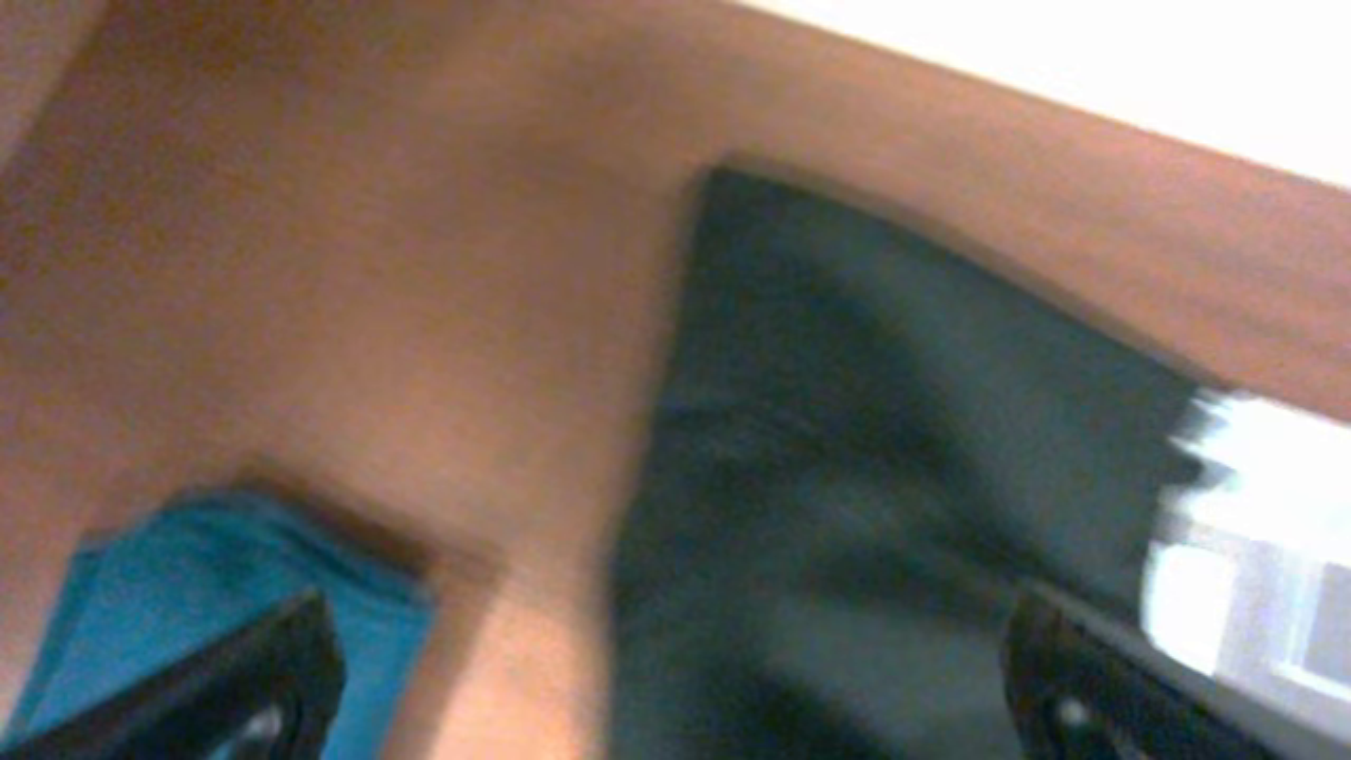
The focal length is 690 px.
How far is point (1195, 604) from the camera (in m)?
0.370
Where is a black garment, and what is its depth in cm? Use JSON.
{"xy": [912, 454], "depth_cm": 38.9}
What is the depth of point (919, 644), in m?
0.367
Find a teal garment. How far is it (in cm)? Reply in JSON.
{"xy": [172, 583], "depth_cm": 35.5}
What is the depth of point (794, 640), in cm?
36.9
